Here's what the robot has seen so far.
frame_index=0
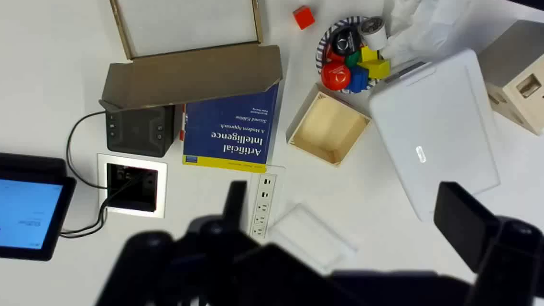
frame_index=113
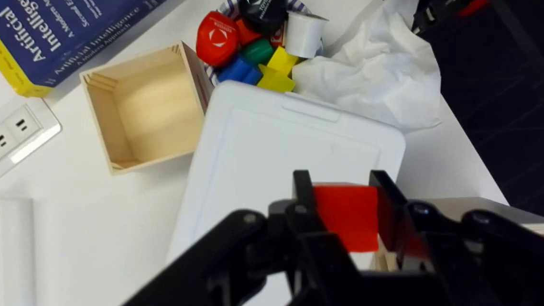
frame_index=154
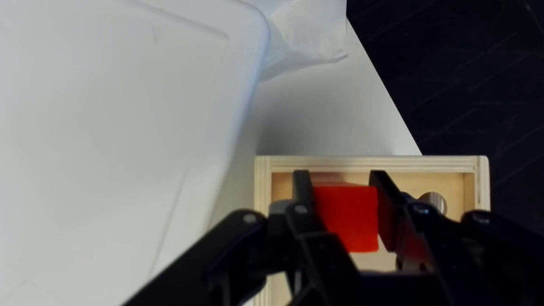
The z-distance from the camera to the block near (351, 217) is 6.0 inches.
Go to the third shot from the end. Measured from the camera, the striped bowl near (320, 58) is 27.5 inches away.
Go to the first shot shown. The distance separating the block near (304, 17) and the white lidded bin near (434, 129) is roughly 13.0 inches.
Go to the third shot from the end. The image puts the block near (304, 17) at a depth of 25.4 inches.
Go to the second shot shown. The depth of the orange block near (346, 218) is 6.1 inches.
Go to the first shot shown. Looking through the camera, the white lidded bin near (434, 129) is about 26.8 inches away.
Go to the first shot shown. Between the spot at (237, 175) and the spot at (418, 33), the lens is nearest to the spot at (418, 33).
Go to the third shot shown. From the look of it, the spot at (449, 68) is 46.1 inches from the camera.
